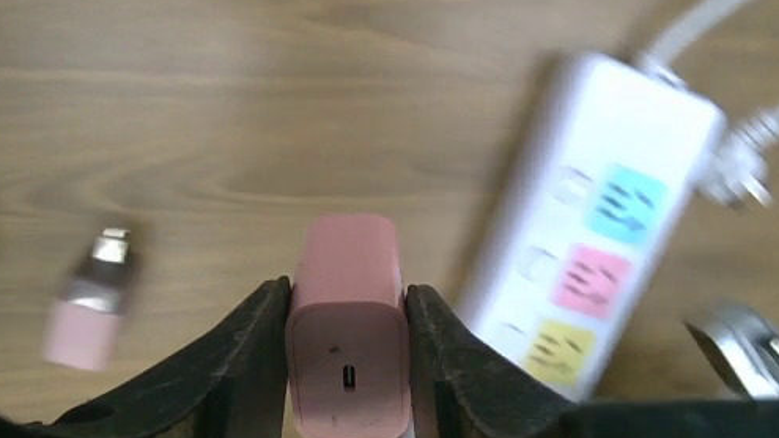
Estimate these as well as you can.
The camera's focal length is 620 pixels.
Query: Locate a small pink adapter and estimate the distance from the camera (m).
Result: [95, 303], 0.266 metres
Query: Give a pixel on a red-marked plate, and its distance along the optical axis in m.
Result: not found
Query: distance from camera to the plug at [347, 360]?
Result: 0.136 metres
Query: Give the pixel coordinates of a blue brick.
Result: can't see any blue brick
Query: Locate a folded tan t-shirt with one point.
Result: not in view
